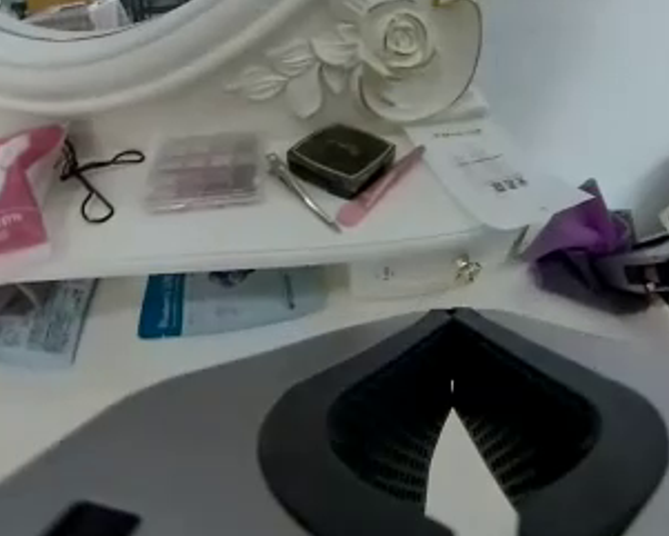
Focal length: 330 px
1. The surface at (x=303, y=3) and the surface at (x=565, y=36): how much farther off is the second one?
It's 2.6 inches deeper.
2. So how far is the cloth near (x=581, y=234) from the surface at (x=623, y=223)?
About 2.4 inches.
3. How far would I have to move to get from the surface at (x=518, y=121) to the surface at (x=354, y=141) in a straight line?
I get 9.6 inches.
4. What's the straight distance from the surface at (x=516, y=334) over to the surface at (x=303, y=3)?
Straight line: 9.3 inches.
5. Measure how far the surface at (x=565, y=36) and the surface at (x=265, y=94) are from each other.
Around 13.5 inches.
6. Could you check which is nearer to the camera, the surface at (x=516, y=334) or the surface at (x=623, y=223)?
The surface at (x=516, y=334) is nearer the lens.
